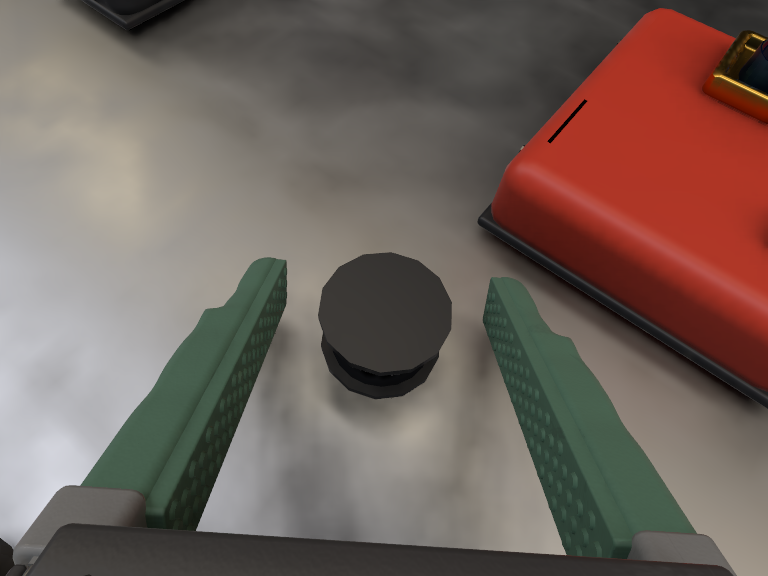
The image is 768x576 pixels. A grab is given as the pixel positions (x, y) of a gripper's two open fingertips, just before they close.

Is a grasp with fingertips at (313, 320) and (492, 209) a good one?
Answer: No

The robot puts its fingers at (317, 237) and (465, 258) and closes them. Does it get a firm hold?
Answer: No

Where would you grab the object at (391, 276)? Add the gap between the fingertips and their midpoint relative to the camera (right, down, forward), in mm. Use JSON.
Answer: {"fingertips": [[289, 320], [474, 349]], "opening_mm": 64, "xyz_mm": [-1, 16, 172]}

